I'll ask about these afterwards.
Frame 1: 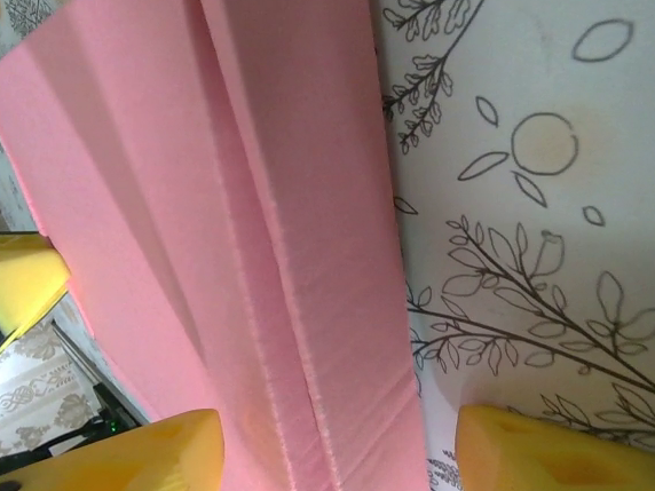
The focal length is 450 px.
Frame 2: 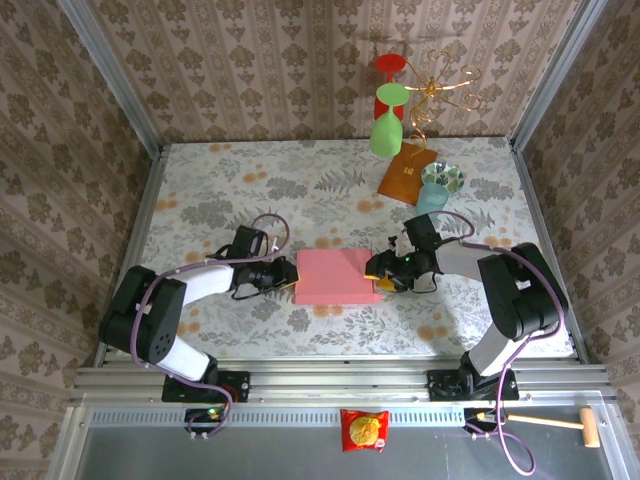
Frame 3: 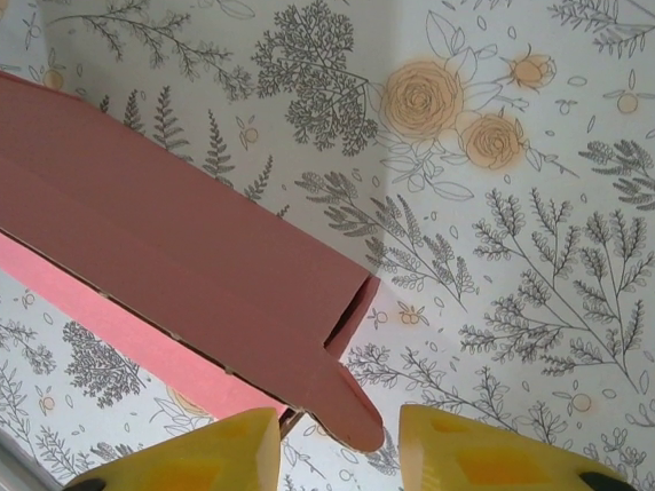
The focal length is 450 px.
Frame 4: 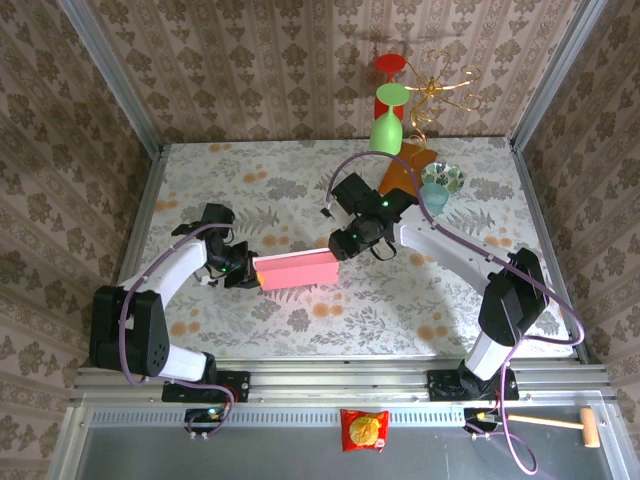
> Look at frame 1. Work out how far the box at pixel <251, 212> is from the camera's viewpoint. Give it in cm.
Around 6.5 cm.
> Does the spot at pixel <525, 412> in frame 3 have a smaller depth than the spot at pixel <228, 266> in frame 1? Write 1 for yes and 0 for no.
0
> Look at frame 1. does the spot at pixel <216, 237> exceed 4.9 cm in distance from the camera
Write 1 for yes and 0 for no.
1
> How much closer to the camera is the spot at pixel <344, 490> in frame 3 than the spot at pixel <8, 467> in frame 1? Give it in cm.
15.5 cm.
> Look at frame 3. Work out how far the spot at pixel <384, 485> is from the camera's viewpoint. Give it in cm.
Around 23.8 cm.
